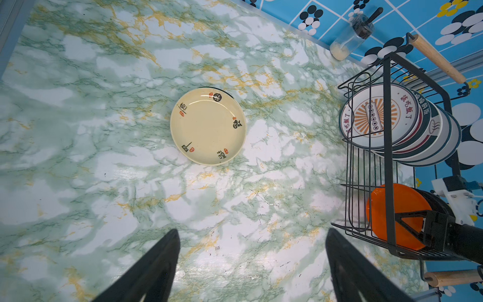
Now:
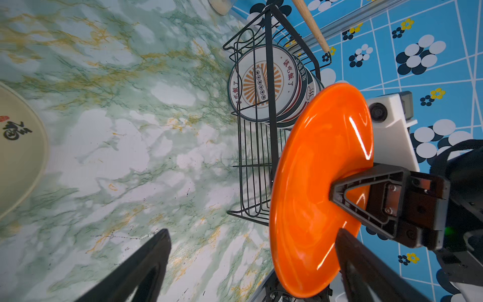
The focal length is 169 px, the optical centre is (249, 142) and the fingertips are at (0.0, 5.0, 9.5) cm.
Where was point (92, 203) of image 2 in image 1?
[252, 170]
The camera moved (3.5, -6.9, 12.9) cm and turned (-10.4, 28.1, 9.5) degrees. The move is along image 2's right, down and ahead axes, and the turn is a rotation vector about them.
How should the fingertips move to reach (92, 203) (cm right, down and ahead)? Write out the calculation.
Same point in image 1: (252, 170)
Lens distortion: small
With the camera's turn undone = (252, 170) rotated by (10.4, -28.1, -9.5) degrees = (166, 147)
Shift in x = 166 − 92 = 74 px
Pixels from centre = 166 − 249 = -83 px
Depth = (focal length × move right − pixels from centre × move ahead) / shift = (169 × 3.5 − (-83) × 12.9) / 74 = (591.5 − (-1070.7)) / 74 = 1662.2 / 74 = 22.5 cm
Right of the camera ≈ -21.0 cm
Down from the camera ≈ 7.7 cm
Offset = (right, down, depth) − fingertips = (-21.0, 7.7, 22.5) − (0.0, 5.0, 9.5) = (-21.0, 2.7, 13.0) cm
Is that point where the fingertips would close? no
